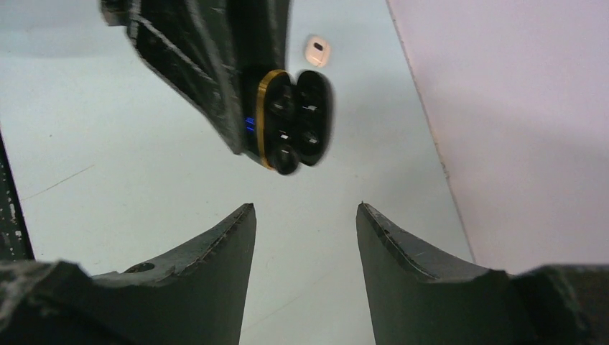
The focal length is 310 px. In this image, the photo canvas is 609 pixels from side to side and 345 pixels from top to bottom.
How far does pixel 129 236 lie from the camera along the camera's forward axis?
1.205 ft

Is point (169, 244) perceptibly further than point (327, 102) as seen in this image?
Yes

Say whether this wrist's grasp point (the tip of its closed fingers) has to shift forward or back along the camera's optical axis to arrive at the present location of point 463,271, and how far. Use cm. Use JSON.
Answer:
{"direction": "back", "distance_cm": 8.0}

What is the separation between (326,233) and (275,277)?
0.110 m

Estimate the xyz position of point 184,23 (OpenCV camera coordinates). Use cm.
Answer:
(-5.9, -7.3, 14.8)

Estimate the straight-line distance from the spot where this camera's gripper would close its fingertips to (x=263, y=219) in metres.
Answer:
0.317

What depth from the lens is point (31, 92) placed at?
347 mm

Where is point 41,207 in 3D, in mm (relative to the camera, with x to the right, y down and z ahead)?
(-288, 36, 331)

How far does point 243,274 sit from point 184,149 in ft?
1.116

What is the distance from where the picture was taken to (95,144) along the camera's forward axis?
36.8 cm

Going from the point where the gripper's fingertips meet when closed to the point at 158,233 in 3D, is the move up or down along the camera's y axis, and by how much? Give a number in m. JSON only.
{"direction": "down", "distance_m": 0.058}

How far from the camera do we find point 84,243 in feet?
1.129

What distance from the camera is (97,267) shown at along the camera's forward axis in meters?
0.346

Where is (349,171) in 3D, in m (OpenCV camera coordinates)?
(0.076, -0.005, 0.555)

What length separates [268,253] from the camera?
0.451 m

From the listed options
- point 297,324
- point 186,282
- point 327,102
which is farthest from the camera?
point 297,324

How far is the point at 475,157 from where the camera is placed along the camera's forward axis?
0.648 m

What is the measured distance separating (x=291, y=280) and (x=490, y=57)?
1.796ft

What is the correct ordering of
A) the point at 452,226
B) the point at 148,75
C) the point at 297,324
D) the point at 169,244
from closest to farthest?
the point at 169,244 < the point at 148,75 < the point at 297,324 < the point at 452,226

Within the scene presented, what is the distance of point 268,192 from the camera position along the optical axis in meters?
0.468

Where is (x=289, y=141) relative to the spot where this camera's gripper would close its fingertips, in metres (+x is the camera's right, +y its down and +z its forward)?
(-0.008, -0.034, 0.011)

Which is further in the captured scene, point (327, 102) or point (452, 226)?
point (452, 226)

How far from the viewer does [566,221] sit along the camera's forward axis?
0.545 meters

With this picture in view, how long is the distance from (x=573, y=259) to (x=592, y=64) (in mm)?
330

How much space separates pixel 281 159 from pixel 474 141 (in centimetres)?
60.7

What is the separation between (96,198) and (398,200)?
492 millimetres
